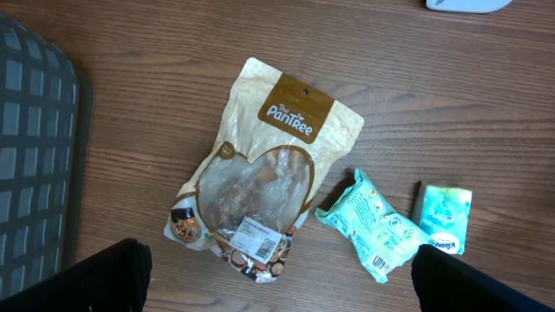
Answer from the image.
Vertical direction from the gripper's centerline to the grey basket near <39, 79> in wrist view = up
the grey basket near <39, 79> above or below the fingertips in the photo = above
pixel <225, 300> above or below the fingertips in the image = below
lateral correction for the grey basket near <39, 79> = left
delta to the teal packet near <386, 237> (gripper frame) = right by 12.0 cm, down by 14.5 cm and forward by 16.9 cm
